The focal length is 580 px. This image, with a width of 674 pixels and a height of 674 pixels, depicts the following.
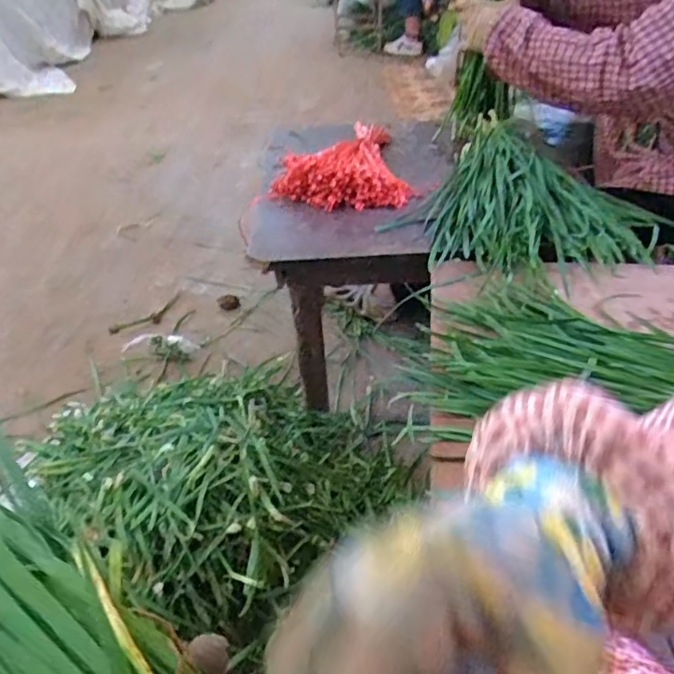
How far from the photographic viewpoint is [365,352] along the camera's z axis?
124.3 cm

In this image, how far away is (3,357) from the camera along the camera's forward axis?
1289mm

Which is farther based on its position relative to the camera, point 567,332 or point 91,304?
point 91,304

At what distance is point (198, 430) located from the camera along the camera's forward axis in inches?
33.34

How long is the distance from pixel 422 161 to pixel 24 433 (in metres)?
0.895

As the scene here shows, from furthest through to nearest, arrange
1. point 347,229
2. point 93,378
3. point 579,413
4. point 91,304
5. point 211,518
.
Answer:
point 91,304 → point 93,378 → point 347,229 → point 211,518 → point 579,413

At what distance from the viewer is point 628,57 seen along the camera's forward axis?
0.829 meters

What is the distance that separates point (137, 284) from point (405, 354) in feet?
2.305

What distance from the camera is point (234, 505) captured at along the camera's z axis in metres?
0.769

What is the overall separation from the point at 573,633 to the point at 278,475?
0.672 m

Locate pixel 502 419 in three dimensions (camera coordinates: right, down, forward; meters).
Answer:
(0.077, 0.038, 0.270)

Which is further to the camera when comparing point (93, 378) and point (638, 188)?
point (93, 378)

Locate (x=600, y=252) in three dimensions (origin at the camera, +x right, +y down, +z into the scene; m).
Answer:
(0.358, -0.114, 0.793)

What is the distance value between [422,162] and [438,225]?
10.02 inches

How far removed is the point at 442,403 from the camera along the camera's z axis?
2.000 feet

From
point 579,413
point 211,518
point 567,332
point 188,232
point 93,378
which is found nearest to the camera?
point 579,413

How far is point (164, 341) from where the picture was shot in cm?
124.5

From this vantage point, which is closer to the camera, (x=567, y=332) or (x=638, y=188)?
(x=567, y=332)

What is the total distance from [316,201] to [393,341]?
0.433 metres

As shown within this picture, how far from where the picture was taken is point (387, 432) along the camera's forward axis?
1.079 m

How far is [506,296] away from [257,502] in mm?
418

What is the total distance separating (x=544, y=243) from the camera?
0.806 metres

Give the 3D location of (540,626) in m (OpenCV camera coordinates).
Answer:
(0.061, 0.087, 0.175)
